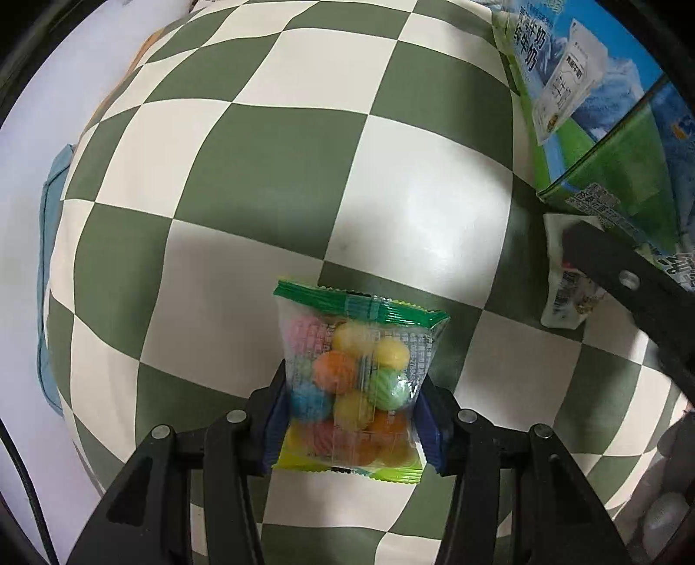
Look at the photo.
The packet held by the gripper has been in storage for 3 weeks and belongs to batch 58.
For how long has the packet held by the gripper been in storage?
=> 3 weeks
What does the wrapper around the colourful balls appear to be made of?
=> The wrapper appears to be made of thin, transparent plastic.
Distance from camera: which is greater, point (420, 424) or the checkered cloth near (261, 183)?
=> The checkered cloth near (261, 183).
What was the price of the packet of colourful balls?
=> The photo cannot tell.
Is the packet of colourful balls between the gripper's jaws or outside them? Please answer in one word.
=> Between
